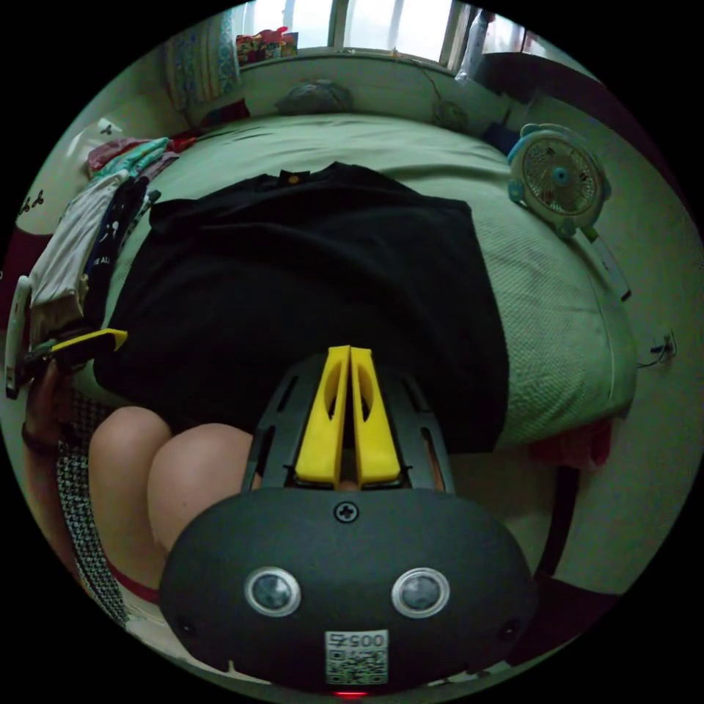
camera-to-point at column 365, row 266 distance - 224 mm
distance from camera to the point at column 419, row 353 - 200 mm
the point at column 468, row 202 z distance from camera - 300 mm
the point at column 196, row 222 z distance from camera - 234 mm
